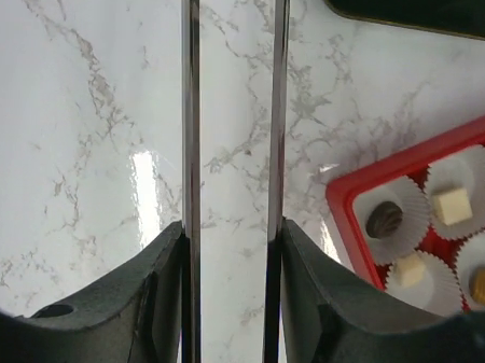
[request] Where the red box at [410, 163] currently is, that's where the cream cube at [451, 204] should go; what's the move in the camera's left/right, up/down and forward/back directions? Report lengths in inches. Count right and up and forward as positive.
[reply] [-1.9, 1.3, -1.3]
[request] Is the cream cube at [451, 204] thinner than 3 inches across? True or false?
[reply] true
